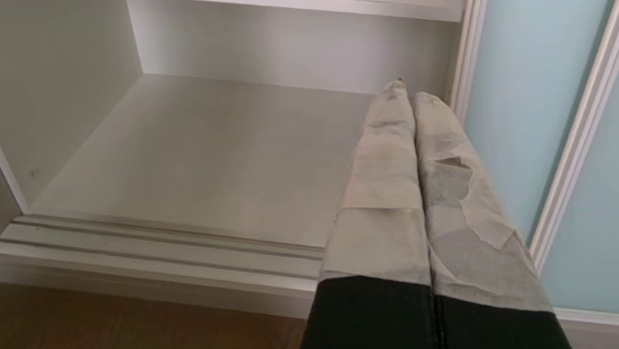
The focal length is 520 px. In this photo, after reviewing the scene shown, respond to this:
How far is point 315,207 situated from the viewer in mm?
1040

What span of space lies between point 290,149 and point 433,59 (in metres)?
0.402

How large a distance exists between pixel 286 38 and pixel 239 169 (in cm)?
35.5

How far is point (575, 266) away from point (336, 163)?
0.519 meters

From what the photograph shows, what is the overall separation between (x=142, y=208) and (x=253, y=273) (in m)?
0.273

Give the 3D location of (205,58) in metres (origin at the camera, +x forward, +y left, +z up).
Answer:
(1.337, 0.258, 0.294)

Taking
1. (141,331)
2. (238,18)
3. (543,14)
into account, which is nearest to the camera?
(543,14)

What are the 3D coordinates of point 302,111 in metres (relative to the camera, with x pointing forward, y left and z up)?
(1.268, 0.014, 0.154)

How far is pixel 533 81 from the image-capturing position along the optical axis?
621 millimetres

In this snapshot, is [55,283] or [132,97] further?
[132,97]

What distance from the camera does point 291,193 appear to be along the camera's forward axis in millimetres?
1071

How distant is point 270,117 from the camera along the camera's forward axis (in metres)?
1.253

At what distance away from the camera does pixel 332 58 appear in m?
1.267

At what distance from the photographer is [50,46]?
1034mm

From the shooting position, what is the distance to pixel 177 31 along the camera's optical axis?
1298mm

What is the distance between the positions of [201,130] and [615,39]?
0.896m

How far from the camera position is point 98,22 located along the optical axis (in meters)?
1.168

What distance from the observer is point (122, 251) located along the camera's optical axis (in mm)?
985

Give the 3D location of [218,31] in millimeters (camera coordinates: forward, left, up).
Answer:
(1279, 217, 348)

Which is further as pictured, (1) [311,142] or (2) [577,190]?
(1) [311,142]

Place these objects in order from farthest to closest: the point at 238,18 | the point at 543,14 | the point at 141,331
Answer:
the point at 238,18 → the point at 141,331 → the point at 543,14

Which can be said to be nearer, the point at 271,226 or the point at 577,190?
the point at 577,190

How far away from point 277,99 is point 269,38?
0.492ft
